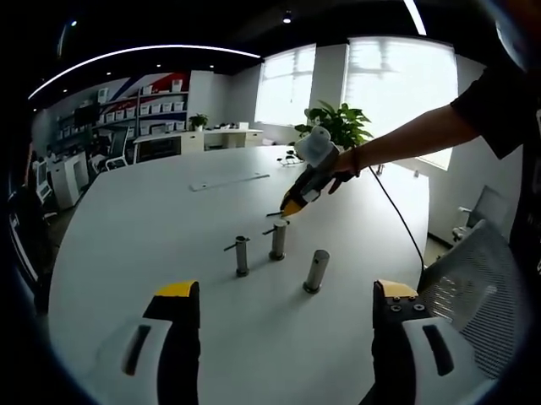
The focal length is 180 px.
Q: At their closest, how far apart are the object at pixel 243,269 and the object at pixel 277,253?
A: approx. 0.049 m
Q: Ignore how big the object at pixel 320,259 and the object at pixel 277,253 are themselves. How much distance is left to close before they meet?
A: approx. 0.062 m
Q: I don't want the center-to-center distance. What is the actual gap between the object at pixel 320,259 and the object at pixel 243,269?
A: approx. 0.079 m
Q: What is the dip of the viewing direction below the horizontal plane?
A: approx. 26 degrees
